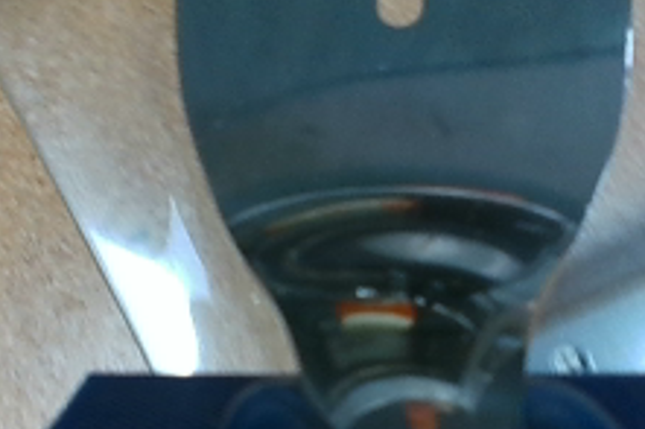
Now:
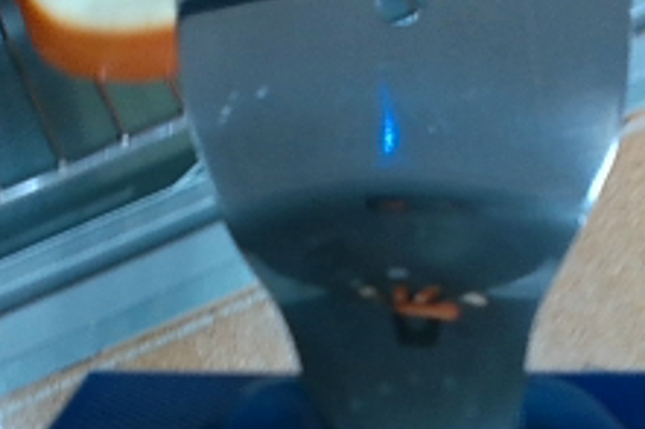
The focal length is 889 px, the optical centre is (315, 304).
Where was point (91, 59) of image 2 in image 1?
out of view
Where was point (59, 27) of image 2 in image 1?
out of view
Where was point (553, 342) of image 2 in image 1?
out of view
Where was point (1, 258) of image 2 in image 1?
out of view
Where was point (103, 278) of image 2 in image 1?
out of view
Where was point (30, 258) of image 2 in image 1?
out of view
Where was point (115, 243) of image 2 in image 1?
out of view
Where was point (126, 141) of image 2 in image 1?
out of view
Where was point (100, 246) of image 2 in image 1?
out of view
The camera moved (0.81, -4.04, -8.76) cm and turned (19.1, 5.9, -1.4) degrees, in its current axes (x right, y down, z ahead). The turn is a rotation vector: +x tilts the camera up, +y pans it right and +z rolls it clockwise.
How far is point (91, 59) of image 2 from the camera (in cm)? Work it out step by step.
Match in image 1: out of view, so can't triangulate
Estimated depth ≈ 23.8 cm
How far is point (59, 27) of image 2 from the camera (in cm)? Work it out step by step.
Match in image 1: out of view, so can't triangulate
Estimated depth ≈ 23.2 cm
